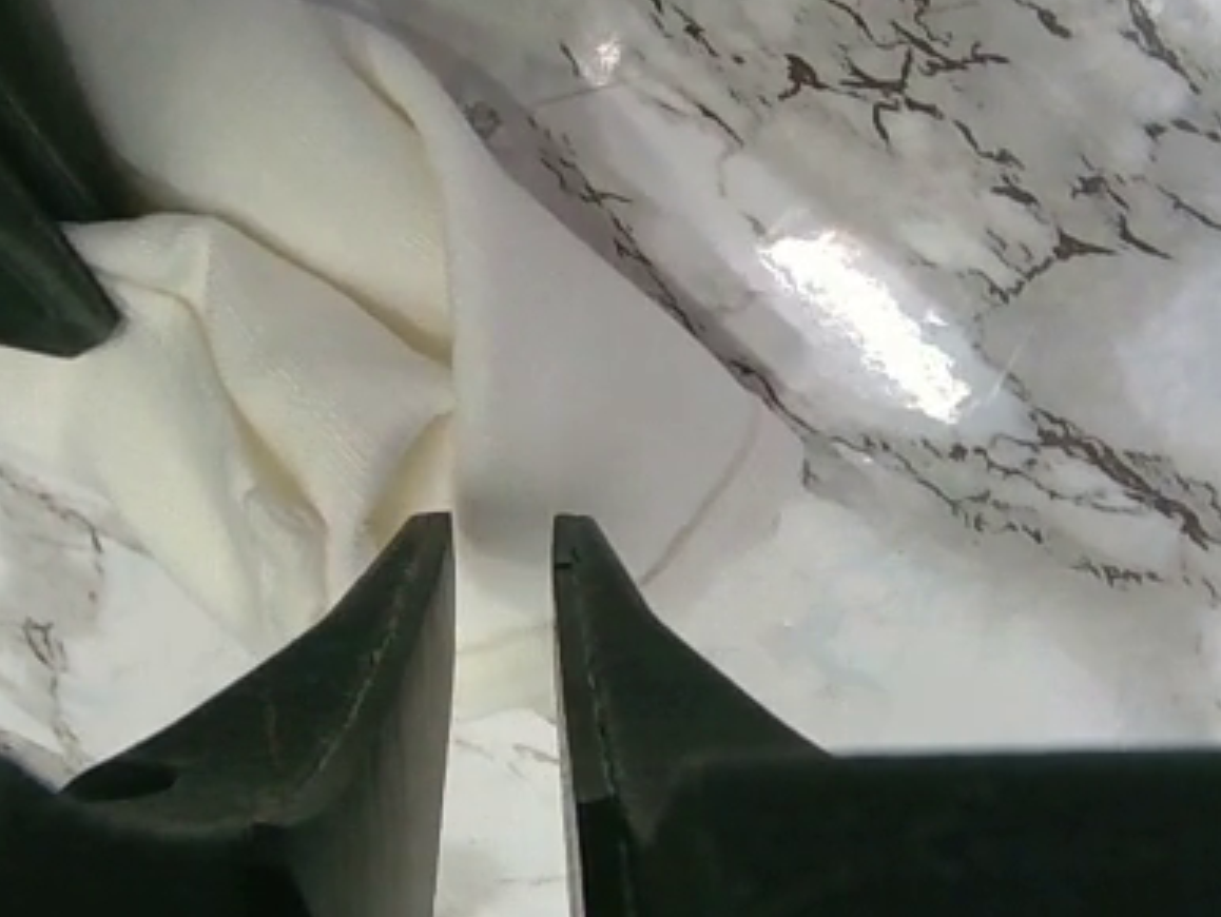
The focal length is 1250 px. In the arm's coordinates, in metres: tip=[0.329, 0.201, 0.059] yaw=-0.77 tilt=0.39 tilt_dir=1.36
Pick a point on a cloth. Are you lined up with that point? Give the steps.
Cloth: at (371, 339)
Spot straight below the gripper: (524, 486)
Offset right in the image ~ -0.022 m
Offset up in the image ~ 0.013 m
Image right, in the arm's axes = (cos(yaw), sin(yaw)) = (cos(-0.77), sin(-0.77)) = (0.718, -0.696)
Image up, in the arm's axes = (-sin(yaw), cos(yaw)) = (0.696, 0.718)
Move = offset right * image right + offset up * image up = -0.022 * (0.718, -0.696) + 0.013 * (0.696, 0.718) = (-0.007, 0.025) m
Goal = tip + move = (0.329, 0.201) + (-0.007, 0.025) = (0.322, 0.226) m
Distance to move = sqrt((-0.007)**2 + 0.025**2) = 0.026 m
Lined up (within 0.02 m)? 0.026 >= 0.02, so no
